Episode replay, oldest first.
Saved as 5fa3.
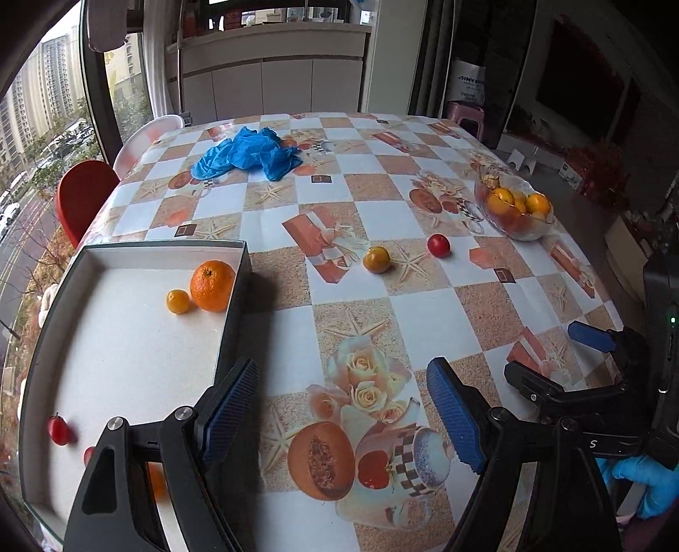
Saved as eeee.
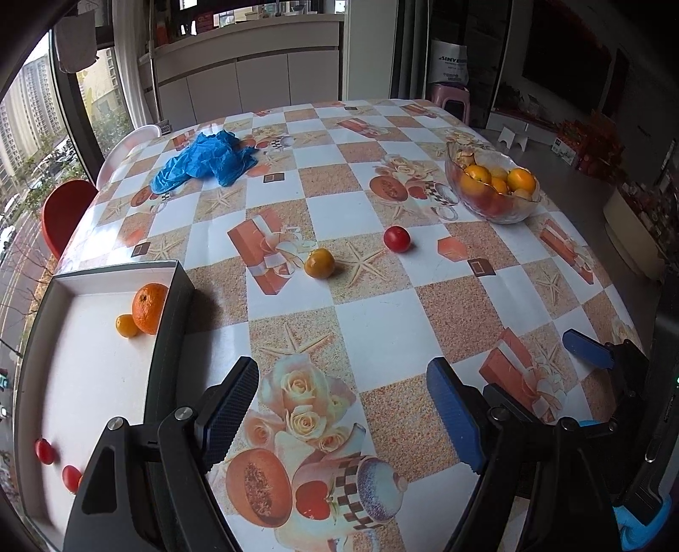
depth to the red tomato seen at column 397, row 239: 21.1 cm
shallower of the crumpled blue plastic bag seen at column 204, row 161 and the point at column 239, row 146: the crumpled blue plastic bag seen at column 204, row 161
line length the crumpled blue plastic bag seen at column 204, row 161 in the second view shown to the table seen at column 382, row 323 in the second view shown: 28.3 cm
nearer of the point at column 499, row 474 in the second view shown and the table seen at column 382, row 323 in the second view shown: the point at column 499, row 474 in the second view shown
